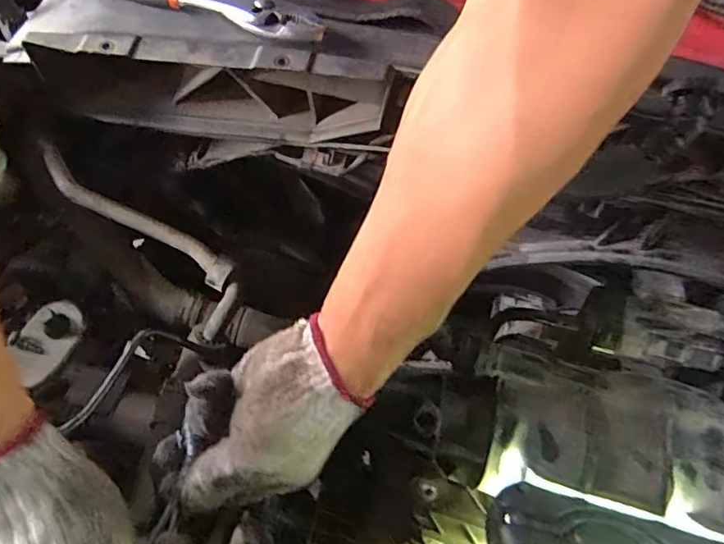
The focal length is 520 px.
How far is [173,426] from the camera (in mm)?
458

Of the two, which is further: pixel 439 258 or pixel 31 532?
pixel 439 258

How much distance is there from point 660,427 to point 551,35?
249mm

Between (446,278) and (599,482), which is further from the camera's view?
(599,482)

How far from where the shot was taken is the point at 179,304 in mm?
512

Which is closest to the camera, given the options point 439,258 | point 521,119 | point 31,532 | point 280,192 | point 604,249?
point 31,532

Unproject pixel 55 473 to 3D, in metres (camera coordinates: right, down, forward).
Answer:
(-0.126, 0.082, 0.202)

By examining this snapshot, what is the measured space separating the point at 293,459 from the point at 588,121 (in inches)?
8.94

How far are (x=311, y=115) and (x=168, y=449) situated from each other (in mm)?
265

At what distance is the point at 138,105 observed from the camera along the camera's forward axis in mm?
394

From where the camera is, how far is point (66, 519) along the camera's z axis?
19.6cm

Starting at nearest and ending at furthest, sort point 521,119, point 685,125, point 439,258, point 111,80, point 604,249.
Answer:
point 521,119
point 439,258
point 685,125
point 111,80
point 604,249

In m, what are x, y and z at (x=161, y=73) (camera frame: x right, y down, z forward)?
(-0.163, -0.161, 0.393)

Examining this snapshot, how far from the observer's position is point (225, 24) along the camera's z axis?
0.347m

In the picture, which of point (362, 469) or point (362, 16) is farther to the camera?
point (362, 469)

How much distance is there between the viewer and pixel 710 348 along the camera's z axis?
1.106 ft

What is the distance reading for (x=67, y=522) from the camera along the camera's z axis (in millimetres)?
196

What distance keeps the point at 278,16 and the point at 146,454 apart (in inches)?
14.69

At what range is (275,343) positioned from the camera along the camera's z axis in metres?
0.327

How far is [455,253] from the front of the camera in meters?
0.269

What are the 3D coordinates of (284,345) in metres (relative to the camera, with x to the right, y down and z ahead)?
(-0.049, 0.044, 0.320)

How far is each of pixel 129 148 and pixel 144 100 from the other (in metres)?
0.096

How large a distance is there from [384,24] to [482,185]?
0.563ft
